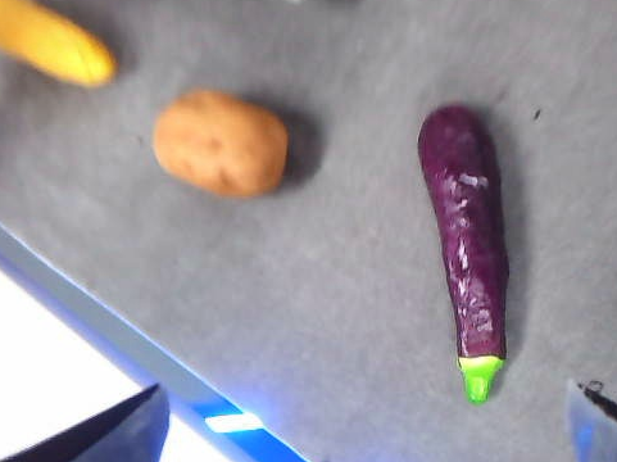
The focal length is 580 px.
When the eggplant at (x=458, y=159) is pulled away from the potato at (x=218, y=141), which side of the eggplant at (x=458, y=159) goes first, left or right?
right
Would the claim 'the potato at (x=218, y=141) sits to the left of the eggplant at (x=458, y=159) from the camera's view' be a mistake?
no
